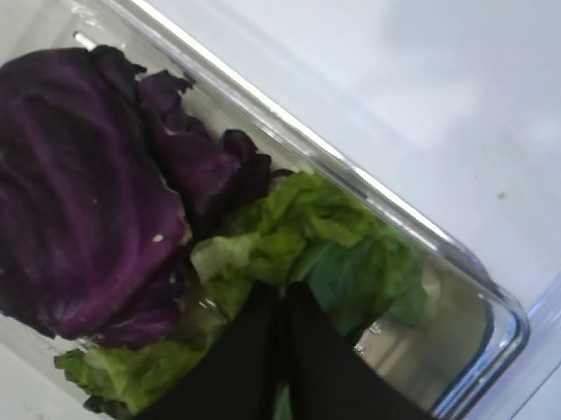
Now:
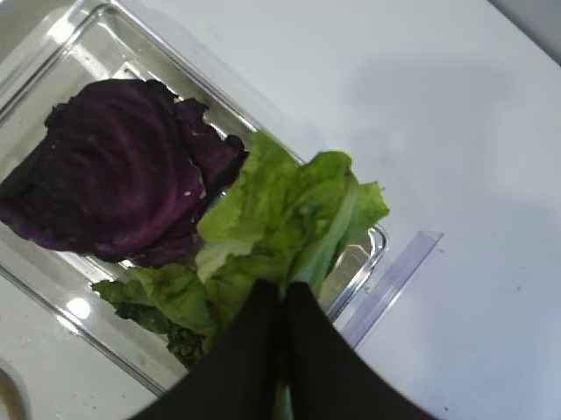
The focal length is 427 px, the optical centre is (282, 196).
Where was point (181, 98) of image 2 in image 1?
[149, 71]
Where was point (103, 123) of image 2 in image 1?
[16, 129]
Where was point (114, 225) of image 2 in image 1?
[48, 294]
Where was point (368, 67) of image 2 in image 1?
out of view
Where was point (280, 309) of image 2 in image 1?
on the gripper
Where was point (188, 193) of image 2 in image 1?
[158, 238]
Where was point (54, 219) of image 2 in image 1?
out of view
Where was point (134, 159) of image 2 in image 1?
[64, 188]
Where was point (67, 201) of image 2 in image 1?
out of view
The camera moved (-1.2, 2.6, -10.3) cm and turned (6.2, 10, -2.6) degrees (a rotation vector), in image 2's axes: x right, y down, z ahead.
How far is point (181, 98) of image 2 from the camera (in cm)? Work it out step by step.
In image 1: (149, 71)
Lens distortion: small
With the camera's turn undone = (149, 71) rotated by (-6.2, -10, 2.6) degrees = (72, 105)
Shift in x = 72 - 181 = -109 px
Pixels from centre = 72 - 282 = -210 px
Depth = (focal length * move right - pixels from centre * move ahead) / shift = (427 * (-1.2) - (-210) * (-10.3)) / (-109) = (-512.4 - 2163) / (-109) = -2675.4 / (-109) = 24.5 cm
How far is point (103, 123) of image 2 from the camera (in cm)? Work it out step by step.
In image 1: (16, 129)
Lens distortion: small
With the camera's turn undone = (16, 129) rotated by (-6.2, -10, 2.6) degrees = (-94, 155)
Shift in x = -94 - 103 = -197 px
Pixels from centre = -94 - 282 = -376 px
Depth = (focal length * move right - pixels from centre * move ahead) / shift = (427 * (-1.2) - (-376) * (-10.3)) / (-197) = (-512.4 - 3872.8) / (-197) = -4385.2 / (-197) = 22.3 cm
